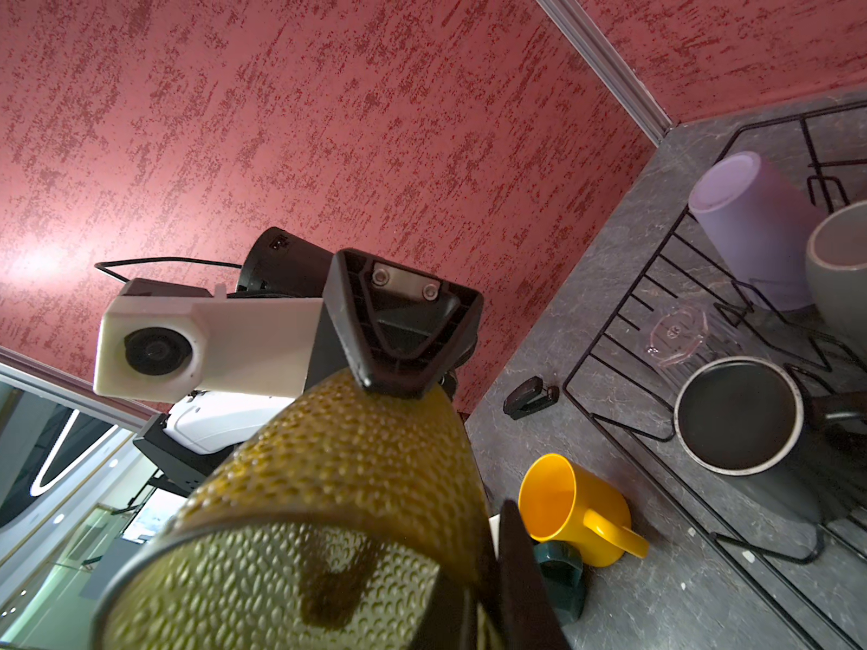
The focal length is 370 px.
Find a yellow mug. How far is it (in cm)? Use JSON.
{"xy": [576, 502], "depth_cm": 34.5}
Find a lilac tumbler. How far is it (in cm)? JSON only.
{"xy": [756, 218], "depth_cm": 29.9}
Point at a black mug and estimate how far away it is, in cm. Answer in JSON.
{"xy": [767, 436], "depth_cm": 22.6}
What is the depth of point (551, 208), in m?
0.772
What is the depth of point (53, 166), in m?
0.556
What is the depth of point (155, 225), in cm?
61.0
